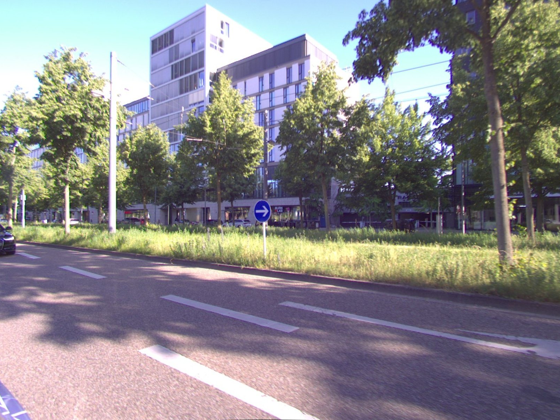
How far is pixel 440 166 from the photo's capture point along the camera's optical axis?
1145 inches

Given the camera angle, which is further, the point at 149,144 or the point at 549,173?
the point at 149,144

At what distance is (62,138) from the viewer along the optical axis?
17.1m

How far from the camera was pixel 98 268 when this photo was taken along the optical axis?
992 cm

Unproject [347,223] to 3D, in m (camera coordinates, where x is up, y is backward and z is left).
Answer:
(-2.52, -69.19, -13.13)

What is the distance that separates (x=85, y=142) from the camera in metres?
17.5

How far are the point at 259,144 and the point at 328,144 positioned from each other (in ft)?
20.2

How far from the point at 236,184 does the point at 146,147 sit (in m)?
11.6

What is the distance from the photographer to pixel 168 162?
3435 cm

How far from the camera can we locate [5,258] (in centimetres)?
1318

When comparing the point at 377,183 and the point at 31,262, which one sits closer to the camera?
the point at 31,262

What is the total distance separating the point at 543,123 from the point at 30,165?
111 ft

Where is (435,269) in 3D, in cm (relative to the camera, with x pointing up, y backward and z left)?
(-105, -651, -285)

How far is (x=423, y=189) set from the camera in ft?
93.0

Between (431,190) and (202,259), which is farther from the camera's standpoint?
(431,190)

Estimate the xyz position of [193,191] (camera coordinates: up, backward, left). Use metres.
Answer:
(2.41, -47.13, 11.75)

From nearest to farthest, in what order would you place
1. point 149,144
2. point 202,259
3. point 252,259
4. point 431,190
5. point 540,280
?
point 540,280 → point 252,259 → point 202,259 → point 431,190 → point 149,144

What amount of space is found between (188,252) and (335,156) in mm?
12872

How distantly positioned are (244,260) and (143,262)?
416 cm

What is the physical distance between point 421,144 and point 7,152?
3224cm

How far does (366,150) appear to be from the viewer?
75.8 feet

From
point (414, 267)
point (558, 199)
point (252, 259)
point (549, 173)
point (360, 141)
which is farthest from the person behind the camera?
point (558, 199)

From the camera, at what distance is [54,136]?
17501 mm
